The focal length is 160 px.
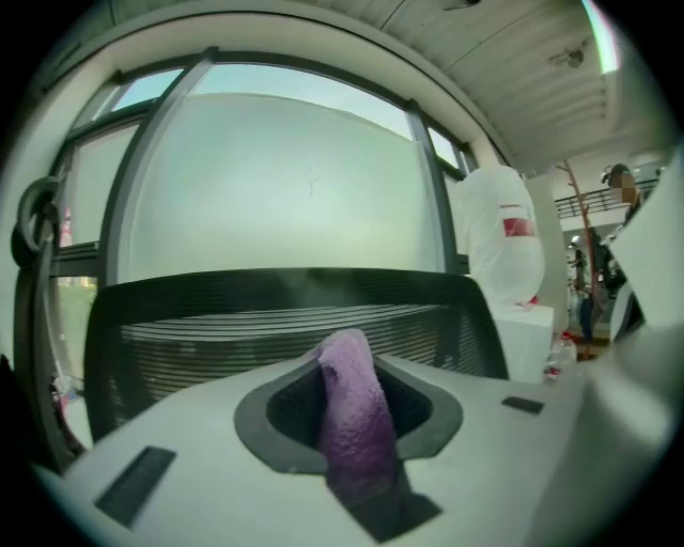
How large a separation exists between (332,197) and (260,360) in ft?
2.406

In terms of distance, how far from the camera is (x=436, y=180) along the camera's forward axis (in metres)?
0.942

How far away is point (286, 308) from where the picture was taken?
136 mm

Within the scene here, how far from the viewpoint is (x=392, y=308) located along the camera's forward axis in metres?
0.166

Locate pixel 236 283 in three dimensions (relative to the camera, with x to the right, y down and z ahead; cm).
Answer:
(-9.4, 0.9, 12.6)

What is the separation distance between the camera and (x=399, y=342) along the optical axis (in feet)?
0.503

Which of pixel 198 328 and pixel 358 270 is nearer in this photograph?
pixel 198 328

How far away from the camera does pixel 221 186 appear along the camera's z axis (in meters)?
0.519

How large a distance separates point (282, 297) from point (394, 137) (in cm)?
133.8

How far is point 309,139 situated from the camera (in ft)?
2.212

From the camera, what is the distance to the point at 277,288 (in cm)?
13.8

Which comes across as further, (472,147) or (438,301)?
(472,147)

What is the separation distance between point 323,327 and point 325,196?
27.07 inches

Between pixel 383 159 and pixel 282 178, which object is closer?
pixel 282 178

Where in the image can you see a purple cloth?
[350, 411]

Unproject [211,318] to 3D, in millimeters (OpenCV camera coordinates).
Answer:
(-111, 38, 110)

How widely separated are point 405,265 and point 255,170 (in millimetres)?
872

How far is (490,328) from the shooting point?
172mm
